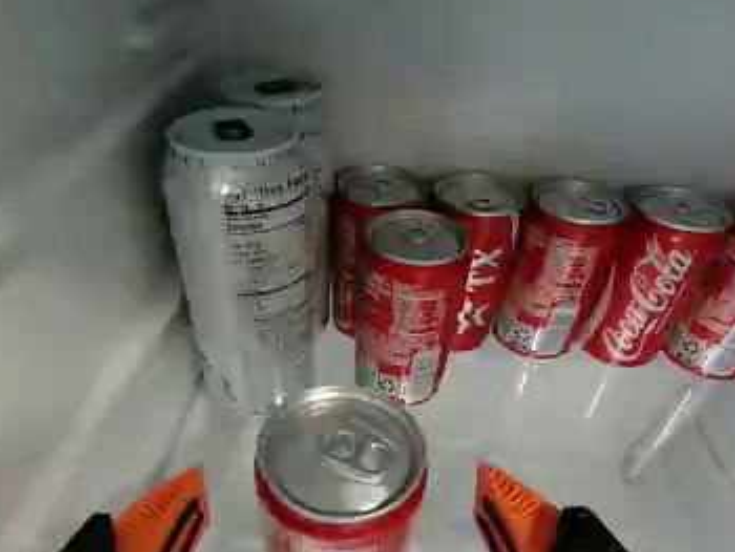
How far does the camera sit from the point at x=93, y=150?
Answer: ~186 millimeters
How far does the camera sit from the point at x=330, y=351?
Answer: ~342 millimeters
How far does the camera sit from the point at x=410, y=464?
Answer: ~146 millimeters
